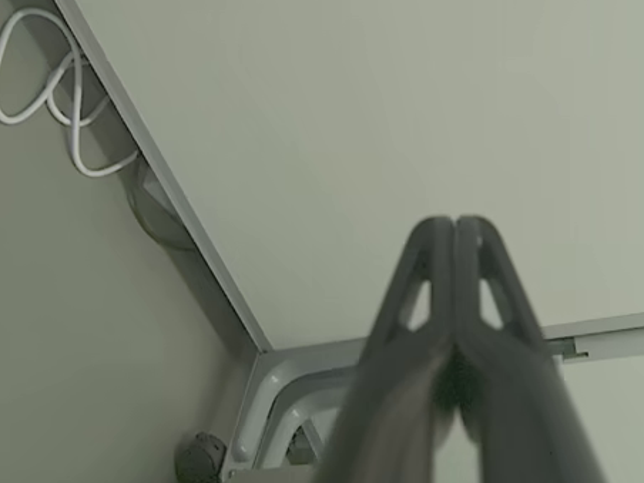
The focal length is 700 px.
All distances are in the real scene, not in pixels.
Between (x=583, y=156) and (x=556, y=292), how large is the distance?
206mm

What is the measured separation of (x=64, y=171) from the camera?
0.818 metres

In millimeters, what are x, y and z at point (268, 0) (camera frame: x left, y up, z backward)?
(51, 238, -693)

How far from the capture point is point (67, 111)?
2.721 feet

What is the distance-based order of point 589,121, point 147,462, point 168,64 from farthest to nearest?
point 147,462
point 168,64
point 589,121

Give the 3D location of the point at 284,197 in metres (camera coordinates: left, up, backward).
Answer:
(0.041, 0.053, -0.846)

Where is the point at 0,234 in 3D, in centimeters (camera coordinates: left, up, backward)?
(29.8, 0.9, -73.3)

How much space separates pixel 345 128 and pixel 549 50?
0.775 feet

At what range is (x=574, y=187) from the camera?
0.743 metres

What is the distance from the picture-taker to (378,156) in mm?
779

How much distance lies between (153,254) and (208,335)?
153 millimetres

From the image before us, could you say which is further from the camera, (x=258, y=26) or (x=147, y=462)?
(x=147, y=462)

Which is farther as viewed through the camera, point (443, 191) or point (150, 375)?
point (150, 375)

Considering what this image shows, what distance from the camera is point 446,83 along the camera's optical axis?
27.63 inches

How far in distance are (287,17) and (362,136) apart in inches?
5.87

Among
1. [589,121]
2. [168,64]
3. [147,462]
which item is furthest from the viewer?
[147,462]

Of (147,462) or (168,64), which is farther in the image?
(147,462)

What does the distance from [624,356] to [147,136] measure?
2.154 ft

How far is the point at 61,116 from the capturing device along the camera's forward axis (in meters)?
0.820

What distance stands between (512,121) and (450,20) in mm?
129

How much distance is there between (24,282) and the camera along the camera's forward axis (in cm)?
74.9

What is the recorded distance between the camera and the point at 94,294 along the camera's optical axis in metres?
0.837

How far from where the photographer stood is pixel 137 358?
0.887 metres
